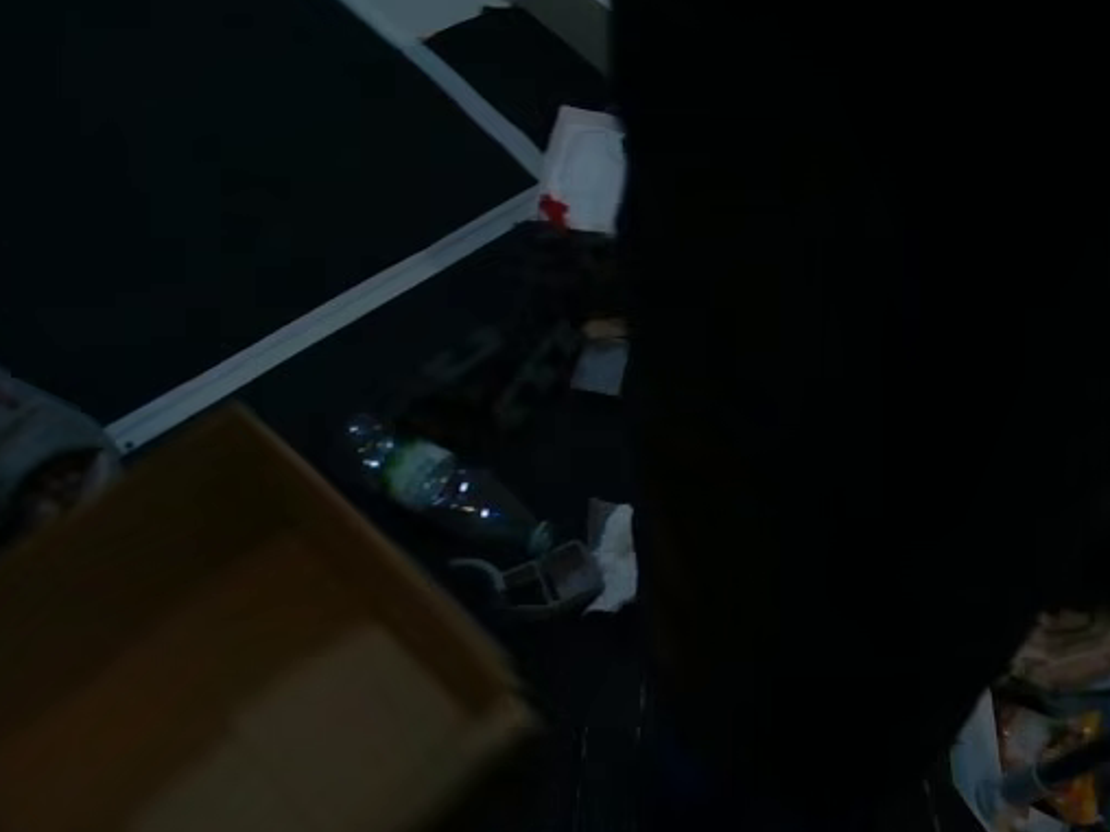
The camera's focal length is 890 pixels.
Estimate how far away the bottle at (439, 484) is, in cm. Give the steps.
Physical size ≈ 19.1 cm
Edge pixels: (348, 437), (551, 543)
Apparent size = √((551 - 348)² + (543 - 437)²) = 229 px
Depth = focal length · physical size / apparent size = 890 · 19.1 / 229 = 74.2 cm
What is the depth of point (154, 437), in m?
0.734
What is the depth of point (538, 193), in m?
0.939
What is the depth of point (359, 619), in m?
0.642
